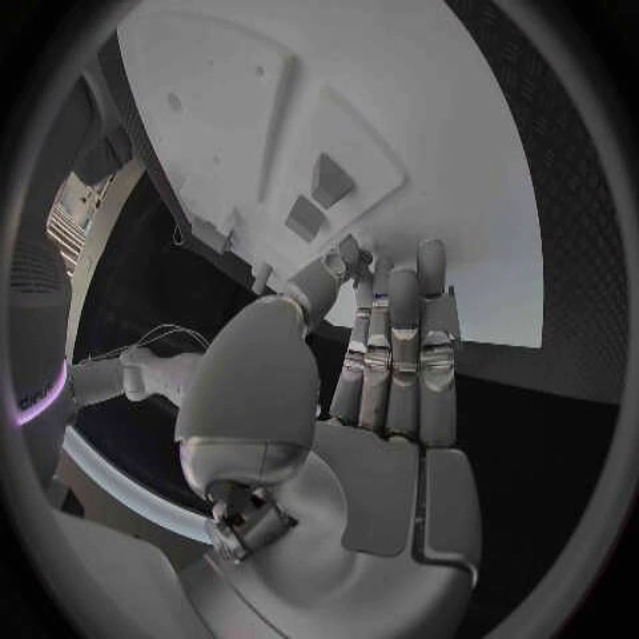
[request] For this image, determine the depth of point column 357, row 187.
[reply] 85mm
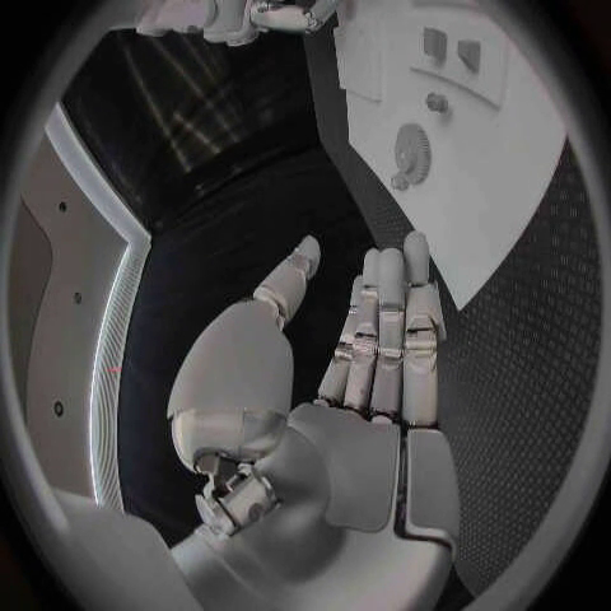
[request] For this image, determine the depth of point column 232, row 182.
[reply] 1361mm
